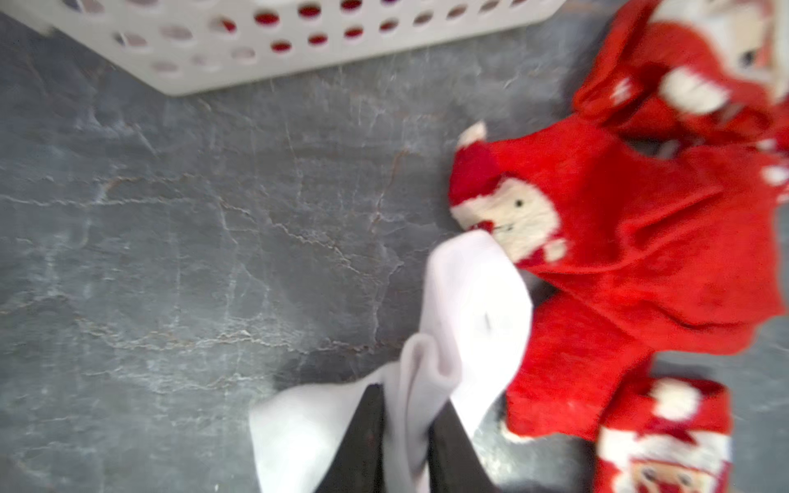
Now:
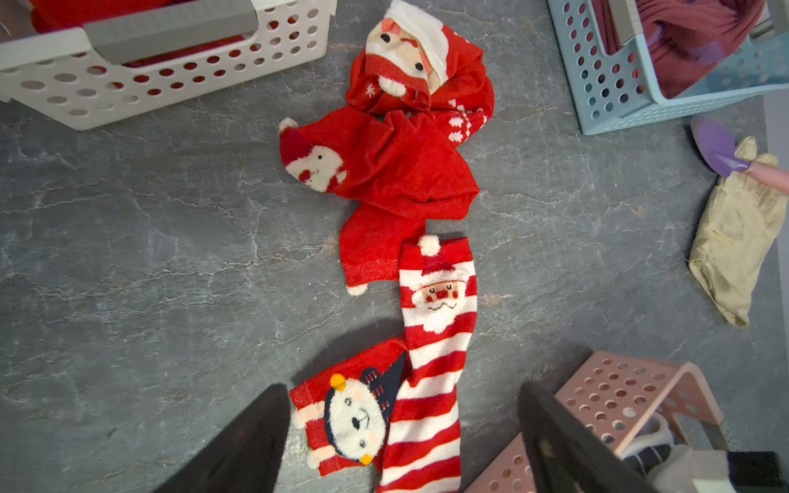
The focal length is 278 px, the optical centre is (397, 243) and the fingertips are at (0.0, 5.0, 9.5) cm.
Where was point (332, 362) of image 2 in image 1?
out of view
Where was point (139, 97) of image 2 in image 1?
[257, 52]
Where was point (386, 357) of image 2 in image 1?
out of view
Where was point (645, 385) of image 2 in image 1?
out of view
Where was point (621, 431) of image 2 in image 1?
out of view
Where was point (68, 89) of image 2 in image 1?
[148, 22]
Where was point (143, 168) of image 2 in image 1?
[242, 167]
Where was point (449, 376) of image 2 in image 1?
out of view
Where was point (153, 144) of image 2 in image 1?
[263, 132]
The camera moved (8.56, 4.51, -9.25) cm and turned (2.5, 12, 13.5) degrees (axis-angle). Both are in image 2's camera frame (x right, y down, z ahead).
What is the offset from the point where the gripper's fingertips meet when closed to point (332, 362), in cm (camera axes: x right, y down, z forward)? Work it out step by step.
Match in image 1: out of view, so can't triangulate
Depth ≈ 23.7 cm
Right of the camera ≈ -5.5 cm
Down from the camera ≈ 9.6 cm
Offset = (right, down, depth) - fingertips = (-5.5, 9.6, 23.7) - (0.0, 5.0, 9.5) = (-5.5, 4.6, 14.2) cm
Would closing now pinch that exact spot? no
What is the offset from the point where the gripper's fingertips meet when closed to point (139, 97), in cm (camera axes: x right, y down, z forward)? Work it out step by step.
Match in image 1: (257, 52)
Lens distortion: small
Corrected for the turn = (257, 52) rotated by (-2.5, -12, -13.5) degrees = (132, 90)
Disparity in x = 132 - 139 = -7 px, too small to triangulate
Depth ≈ 19.1 cm
Right of the camera ≈ -17.9 cm
Down from the camera ≈ -9.4 cm
Offset = (right, down, depth) - fingertips = (-17.9, -9.4, 19.1) - (0.0, 5.0, 9.5) = (-17.9, -14.4, 9.6) cm
Would closing now pinch that exact spot? no
